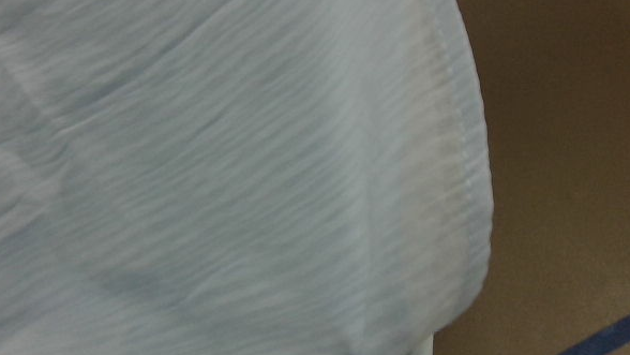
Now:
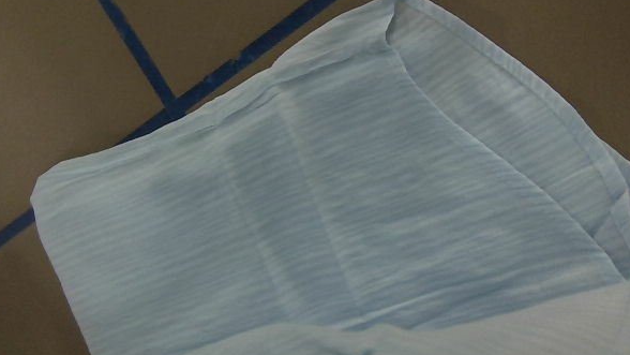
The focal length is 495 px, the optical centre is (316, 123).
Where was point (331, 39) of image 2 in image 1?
out of view
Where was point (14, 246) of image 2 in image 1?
out of view
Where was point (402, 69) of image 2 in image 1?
out of view
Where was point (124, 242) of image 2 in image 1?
out of view
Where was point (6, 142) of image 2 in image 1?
out of view
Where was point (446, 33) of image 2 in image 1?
out of view
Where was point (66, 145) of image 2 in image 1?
out of view
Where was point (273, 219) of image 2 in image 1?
out of view
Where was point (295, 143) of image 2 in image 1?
out of view
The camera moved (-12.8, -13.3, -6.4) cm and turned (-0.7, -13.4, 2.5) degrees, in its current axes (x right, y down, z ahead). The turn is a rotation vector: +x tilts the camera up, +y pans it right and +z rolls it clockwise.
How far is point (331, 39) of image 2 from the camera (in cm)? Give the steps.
Same point in image 1: out of view, so can't triangulate
Depth ≈ 28.4 cm
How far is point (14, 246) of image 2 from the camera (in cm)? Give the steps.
Same point in image 1: out of view, so can't triangulate
Depth ≈ 35.1 cm
